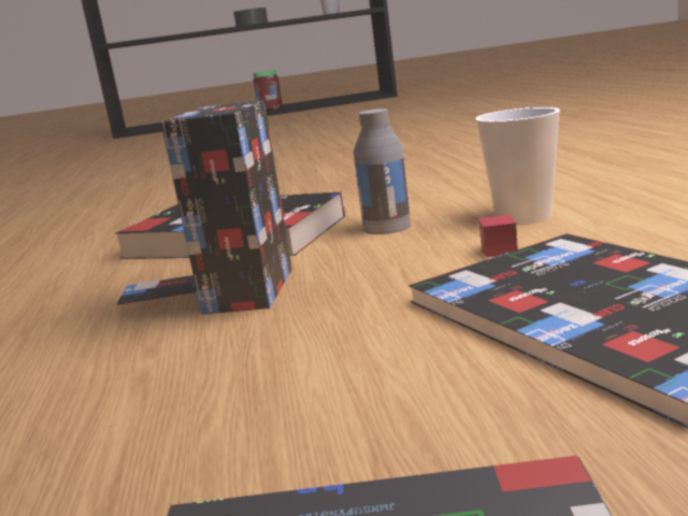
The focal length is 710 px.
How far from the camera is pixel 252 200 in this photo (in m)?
0.560

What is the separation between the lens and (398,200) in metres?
0.743

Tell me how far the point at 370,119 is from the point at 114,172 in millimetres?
891

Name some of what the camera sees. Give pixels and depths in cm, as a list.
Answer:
- card (157, 289): 67.2 cm
- box (229, 205): 56.0 cm
- bottle (381, 175): 73.1 cm
- block (498, 235): 62.7 cm

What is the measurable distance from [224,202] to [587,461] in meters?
0.338

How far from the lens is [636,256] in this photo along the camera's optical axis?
0.544 meters

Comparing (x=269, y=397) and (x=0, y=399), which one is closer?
(x=269, y=397)

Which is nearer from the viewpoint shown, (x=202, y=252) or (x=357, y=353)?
(x=357, y=353)

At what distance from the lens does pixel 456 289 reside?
0.528 m

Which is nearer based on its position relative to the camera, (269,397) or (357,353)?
(269,397)

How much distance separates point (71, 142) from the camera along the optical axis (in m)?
2.230

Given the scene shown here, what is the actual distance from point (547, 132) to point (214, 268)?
0.343m

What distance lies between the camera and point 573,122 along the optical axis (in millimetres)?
1299

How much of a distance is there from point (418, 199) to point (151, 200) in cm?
45.7

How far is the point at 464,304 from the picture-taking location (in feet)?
1.635

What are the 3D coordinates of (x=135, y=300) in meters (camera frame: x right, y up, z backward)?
(-0.188, -0.038, -0.650)

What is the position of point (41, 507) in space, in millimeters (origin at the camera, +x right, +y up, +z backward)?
(-151, -125, -359)

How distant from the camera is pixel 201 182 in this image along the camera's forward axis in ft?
1.827
